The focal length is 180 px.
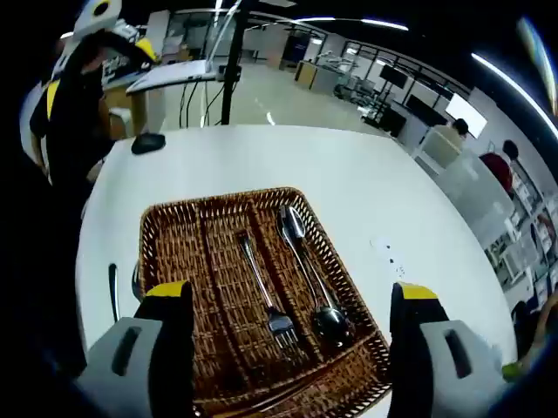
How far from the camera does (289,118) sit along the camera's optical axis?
102.72 inches

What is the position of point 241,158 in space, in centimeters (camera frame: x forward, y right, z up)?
(41.3, -11.1, 10.6)

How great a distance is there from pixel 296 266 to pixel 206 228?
0.497 ft

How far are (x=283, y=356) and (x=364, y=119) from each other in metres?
4.531

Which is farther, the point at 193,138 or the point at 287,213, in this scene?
the point at 193,138

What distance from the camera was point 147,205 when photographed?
266 millimetres

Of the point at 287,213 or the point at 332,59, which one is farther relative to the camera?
the point at 332,59

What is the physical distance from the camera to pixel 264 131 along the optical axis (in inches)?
20.45

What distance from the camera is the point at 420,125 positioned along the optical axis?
2.958 meters

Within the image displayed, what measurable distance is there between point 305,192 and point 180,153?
31.1cm

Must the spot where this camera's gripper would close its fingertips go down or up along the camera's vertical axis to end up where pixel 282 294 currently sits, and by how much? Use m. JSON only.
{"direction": "down", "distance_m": 0.067}

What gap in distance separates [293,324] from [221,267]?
12.4 centimetres

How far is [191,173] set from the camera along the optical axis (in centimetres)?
34.3

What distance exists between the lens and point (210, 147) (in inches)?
16.19

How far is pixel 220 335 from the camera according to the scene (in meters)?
0.171

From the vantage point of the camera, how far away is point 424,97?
3671 millimetres

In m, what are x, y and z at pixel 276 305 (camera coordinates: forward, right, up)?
(0.215, -0.016, -0.134)

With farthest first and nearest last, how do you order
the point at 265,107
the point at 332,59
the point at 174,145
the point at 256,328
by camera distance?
the point at 332,59 → the point at 265,107 → the point at 174,145 → the point at 256,328

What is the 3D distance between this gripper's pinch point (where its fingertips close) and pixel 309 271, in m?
0.139

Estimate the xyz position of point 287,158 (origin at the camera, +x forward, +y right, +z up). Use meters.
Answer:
(0.456, -0.005, 0.115)

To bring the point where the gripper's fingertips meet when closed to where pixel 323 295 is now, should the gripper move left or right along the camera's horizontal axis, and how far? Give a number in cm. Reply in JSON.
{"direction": "right", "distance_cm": 3.8}

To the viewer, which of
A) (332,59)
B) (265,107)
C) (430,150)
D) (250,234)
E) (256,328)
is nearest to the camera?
(256,328)

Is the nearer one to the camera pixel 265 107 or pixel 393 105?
pixel 265 107

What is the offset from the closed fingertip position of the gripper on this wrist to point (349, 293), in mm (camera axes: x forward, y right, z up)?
(91, 70, -67)

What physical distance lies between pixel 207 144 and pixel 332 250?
382 mm

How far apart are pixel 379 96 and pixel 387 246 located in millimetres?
5354

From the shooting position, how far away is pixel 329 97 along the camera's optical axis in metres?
4.325
